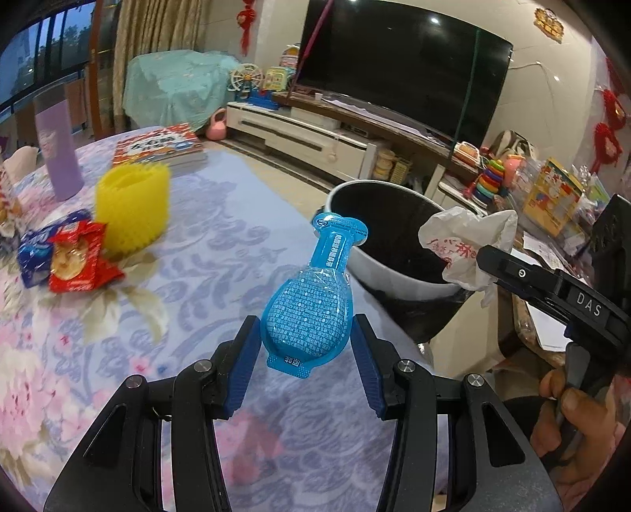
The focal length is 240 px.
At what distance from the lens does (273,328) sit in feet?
0.36

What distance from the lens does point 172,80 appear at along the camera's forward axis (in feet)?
4.07

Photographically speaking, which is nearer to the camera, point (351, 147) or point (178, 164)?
point (178, 164)

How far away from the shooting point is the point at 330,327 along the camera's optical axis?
0.11 meters

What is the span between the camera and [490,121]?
76.7cm

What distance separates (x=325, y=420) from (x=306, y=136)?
1.41m

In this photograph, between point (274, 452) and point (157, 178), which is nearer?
point (274, 452)

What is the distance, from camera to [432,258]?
1.076 ft

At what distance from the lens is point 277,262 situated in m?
0.22

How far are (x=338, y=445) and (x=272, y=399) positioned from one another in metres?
0.06

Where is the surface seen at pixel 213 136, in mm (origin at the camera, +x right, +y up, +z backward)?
(-693, 956, -1623)

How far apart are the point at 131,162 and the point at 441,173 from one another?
3.910ft

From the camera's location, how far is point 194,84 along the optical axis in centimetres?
130.7

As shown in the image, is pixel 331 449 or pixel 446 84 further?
pixel 446 84

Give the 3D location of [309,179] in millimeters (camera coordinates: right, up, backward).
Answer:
(34, 469, -1377)

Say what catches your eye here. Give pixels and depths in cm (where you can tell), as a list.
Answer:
- round table [221,252]: 22.0 cm
- red snack packet [79,264]
- yellow spiky cup [132,205]: 17.1 cm
- purple tumbler [57,146]
- blue packet [34,256]

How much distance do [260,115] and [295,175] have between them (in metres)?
0.50

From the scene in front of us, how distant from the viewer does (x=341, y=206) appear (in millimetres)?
312
